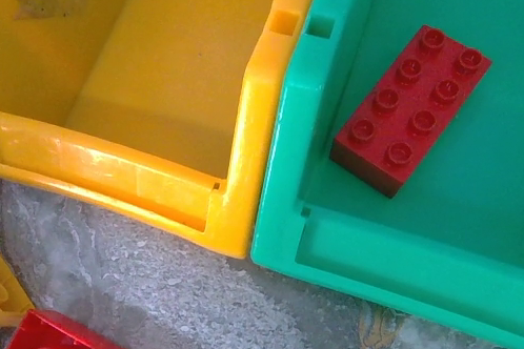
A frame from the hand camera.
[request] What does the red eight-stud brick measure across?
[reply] Approx. 31 mm.
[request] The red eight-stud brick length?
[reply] Approx. 66 mm.
